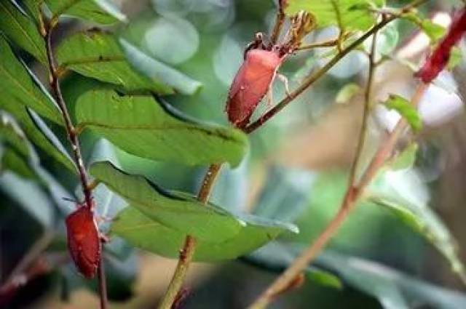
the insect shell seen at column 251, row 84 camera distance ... 38 cm
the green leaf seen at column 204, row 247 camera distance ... 45 cm
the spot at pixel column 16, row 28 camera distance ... 40 cm
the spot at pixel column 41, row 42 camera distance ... 39 cm
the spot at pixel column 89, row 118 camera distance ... 39 cm
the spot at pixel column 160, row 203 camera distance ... 38 cm
